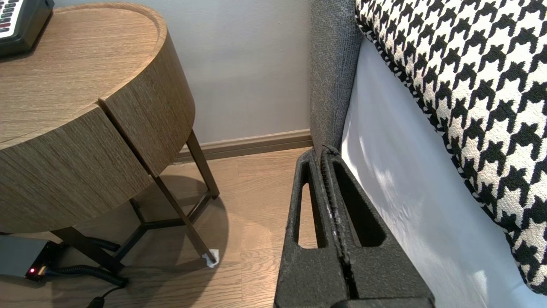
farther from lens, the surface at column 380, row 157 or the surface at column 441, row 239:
the surface at column 380, row 157
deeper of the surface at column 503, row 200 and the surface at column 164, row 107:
the surface at column 164, row 107
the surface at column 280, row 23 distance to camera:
66.1 cm
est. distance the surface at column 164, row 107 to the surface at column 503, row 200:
39.6 cm
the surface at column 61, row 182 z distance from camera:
33.3 cm
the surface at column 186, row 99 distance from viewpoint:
46.4 cm
